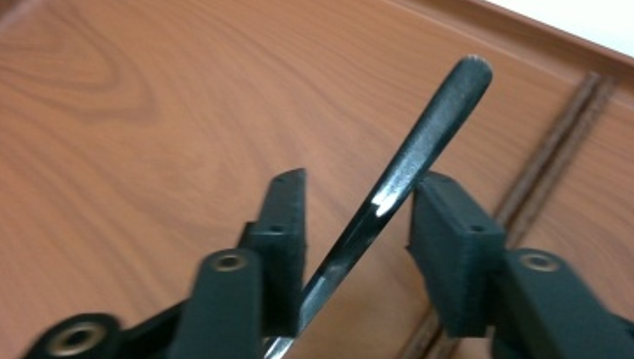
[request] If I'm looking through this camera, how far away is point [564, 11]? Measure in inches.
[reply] 6.4
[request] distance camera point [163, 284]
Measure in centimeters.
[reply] 14.8
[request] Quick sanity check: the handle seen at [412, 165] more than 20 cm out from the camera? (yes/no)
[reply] No
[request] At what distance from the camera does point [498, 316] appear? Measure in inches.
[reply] 2.7
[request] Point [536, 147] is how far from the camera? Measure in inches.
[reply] 5.5
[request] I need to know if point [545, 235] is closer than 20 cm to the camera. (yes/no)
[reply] Yes
